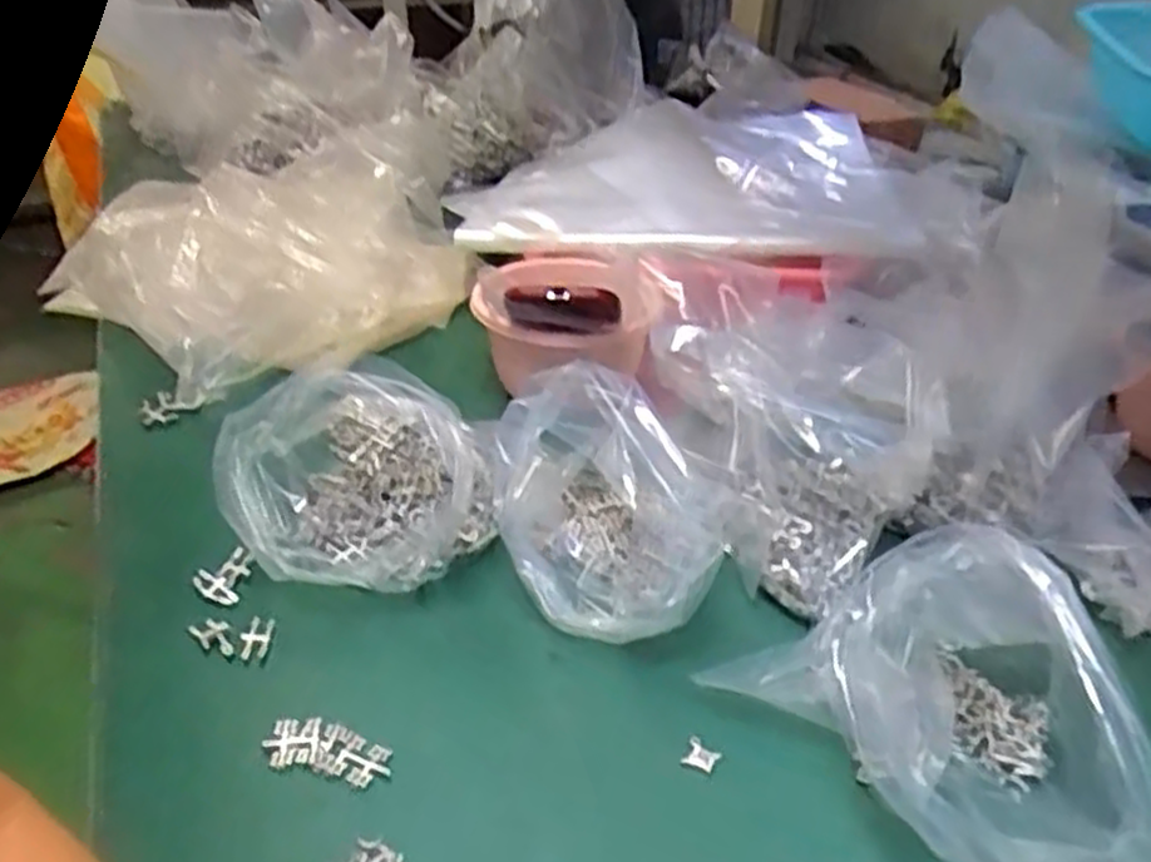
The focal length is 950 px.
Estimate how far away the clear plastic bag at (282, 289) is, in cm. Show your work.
Edge pixels: (40, 292), (422, 177)
Real span: about 39.0 cm
Span in the image = sqrt((422 - 40)^2 + (292 - 177)^2) = 399 px
Depth = focal length * real span / span in the image = 950 * 39.0 / 399 = 92.9 cm
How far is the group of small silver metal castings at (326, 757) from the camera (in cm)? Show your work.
Edge pixels: (261, 741), (391, 771)
Real span: about 6.7 cm
Span in the image = sqrt((391 - 261)^2 + (771 - 741)^2) = 133 px
Depth = focal length * real span / span in the image = 950 * 6.7 / 133 = 47.9 cm
